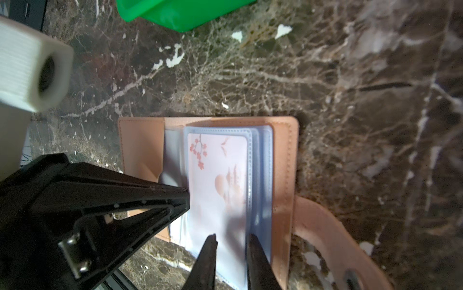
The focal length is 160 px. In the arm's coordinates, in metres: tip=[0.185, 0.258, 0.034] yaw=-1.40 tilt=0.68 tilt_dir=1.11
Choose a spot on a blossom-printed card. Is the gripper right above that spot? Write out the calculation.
Blossom-printed card: pixel (218, 163)
Going straight down, the gripper lands at: (232, 239)
Error right in the picture ≈ -0.010 m
Error up in the picture ≈ 0.042 m
Picture right, in the arm's axes = (cos(yaw), sin(yaw)) = (cos(-1.40), sin(-1.40)) = (0.170, -0.985)
Picture up, in the arm's axes = (-sin(yaw), cos(yaw)) = (0.985, 0.170)
Move = error right × picture right + error up × picture up = -0.010 × (0.170, -0.985) + 0.042 × (0.985, 0.170) = (0.040, 0.017) m
Goal = tip + move = (0.185, 0.258) + (0.040, 0.017) = (0.225, 0.275) m
Distance to move = √(0.040² + 0.017²) = 0.043 m
Lined up (within 0.02 m)? 0.043 ≥ 0.02, so no
